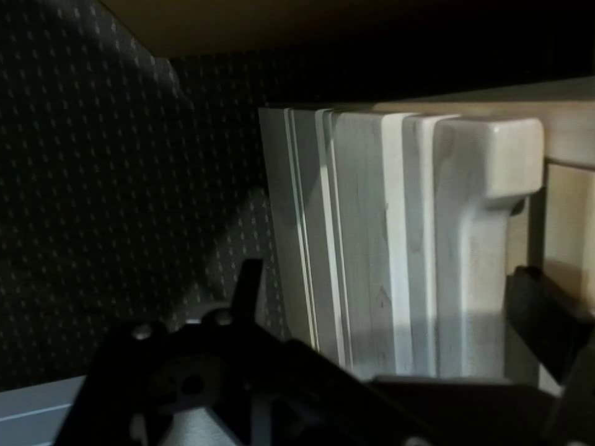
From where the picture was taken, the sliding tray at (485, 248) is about 16.5cm away.
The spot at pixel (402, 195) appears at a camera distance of 21.8cm.
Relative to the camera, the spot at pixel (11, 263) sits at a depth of 82.5cm.
